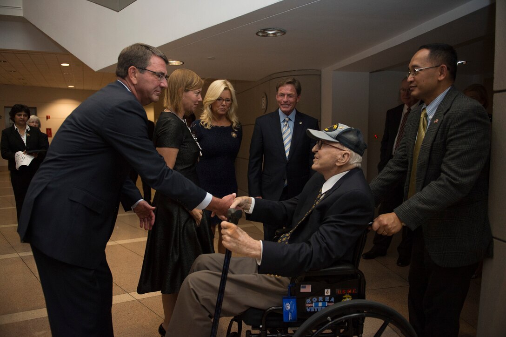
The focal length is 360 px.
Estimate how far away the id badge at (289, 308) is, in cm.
152.6
